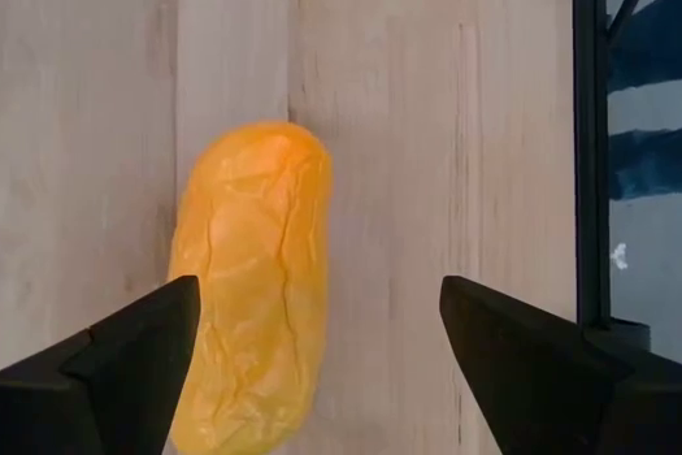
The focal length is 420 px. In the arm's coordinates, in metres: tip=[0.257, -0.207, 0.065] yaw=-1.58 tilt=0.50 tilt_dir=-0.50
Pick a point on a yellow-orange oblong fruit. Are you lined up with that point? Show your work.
Yellow-orange oblong fruit: at (248, 242)
Spot straight below the gripper: (301, 293)
Offset right in the picture ≈ -0.016 m
Offset up in the picture ≈ 0.015 m
Picture right, in the arm's axes = (cos(yaw), sin(yaw)) = (cos(-1.58), sin(-1.58)) = (-0.009, -1.000)
Picture up, in the arm's axes = (-sin(yaw), cos(yaw)) = (1.000, -0.009)
Move = offset right * picture right + offset up * picture up = -0.016 * (-0.009, -1.000) + 0.015 * (1.000, -0.009) = (0.015, 0.016) m
Goal = tip + move = (0.257, -0.207) + (0.015, 0.016) = (0.272, -0.191) m
Length of the move = sqrt(0.015^2 + 0.016^2) = 0.022 m
Lined up (within 0.02 m)? 0.022 >= 0.02, so no
